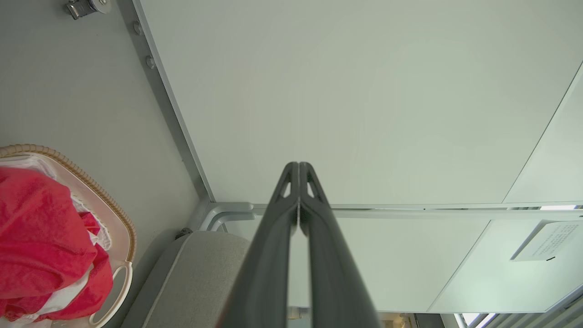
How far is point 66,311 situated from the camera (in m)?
0.31

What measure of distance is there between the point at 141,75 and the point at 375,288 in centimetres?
145.5

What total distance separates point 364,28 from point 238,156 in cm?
53.8

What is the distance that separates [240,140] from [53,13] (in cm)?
50.7

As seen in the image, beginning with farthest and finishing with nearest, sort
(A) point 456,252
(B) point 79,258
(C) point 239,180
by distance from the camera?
(A) point 456,252, (C) point 239,180, (B) point 79,258

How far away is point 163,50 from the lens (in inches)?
23.20

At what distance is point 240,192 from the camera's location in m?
0.89

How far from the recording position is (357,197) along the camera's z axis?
85.7 cm

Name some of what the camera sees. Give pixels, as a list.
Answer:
- clothing [40,237]

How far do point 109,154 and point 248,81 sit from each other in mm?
396

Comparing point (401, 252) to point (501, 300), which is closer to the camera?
point (401, 252)

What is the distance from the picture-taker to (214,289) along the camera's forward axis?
54.6 centimetres

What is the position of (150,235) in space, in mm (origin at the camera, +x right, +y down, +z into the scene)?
(-431, 239, 665)

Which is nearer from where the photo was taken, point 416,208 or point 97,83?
point 97,83

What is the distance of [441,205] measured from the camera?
84.0 cm

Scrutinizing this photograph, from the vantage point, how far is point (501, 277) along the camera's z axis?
110.1cm

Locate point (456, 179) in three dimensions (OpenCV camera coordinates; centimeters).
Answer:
(56.6, 7.6, 75.7)

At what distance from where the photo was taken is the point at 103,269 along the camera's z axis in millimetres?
359
